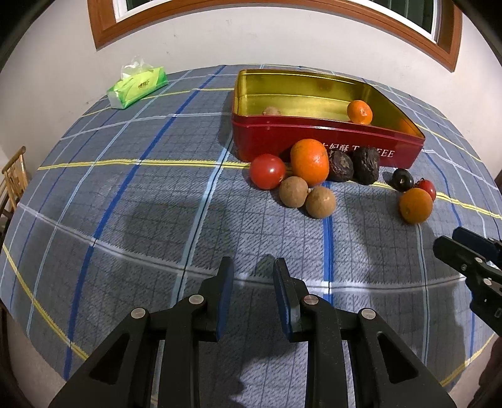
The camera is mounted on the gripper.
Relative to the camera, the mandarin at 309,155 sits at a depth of 14.4 cm.
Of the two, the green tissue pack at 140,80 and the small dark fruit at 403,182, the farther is the green tissue pack.
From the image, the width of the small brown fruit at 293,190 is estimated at 2.2 cm.
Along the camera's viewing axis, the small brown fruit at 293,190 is 14.3 cm out.
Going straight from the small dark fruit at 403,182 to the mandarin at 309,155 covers 11.6 cm.
